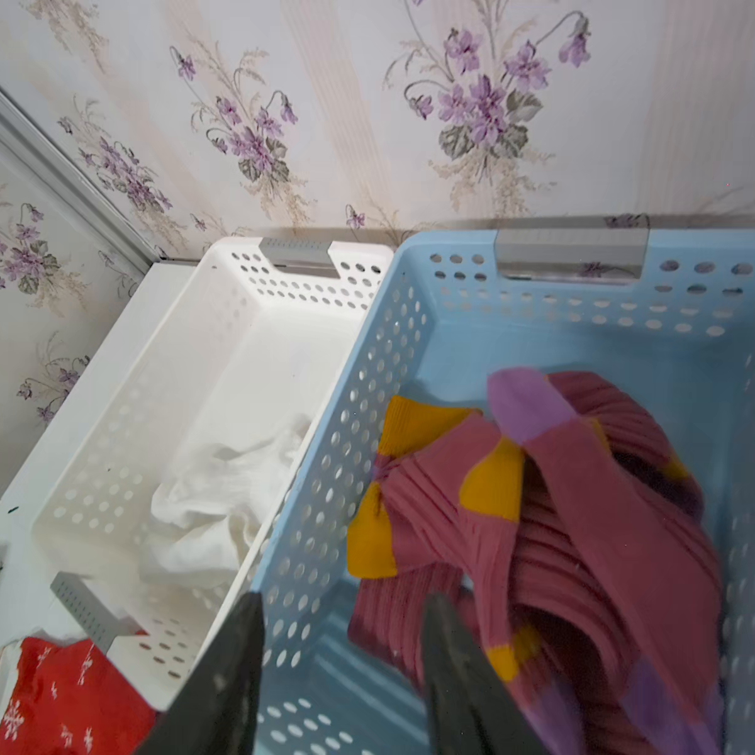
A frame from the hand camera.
Distance the end effector must still advance to draw even with the blue basket at (x=458, y=313)? Use a full sentence.

Depth-wise, along the approach, the blue basket at (x=458, y=313) lies in front of the fingers by 0.259 m.

Along the approach axis only, how far from the fingertips to the maroon socks at (x=589, y=523)? Use a full sentence.

Counting only the direction the gripper points, the maroon socks at (x=589, y=523) are ahead of the jaw tips by 0.073 m.

left or right of the gripper, the maroon socks at (x=589, y=523)? Use a full sentence.

To line up with the maroon socks at (x=589, y=523), the gripper must shift right.

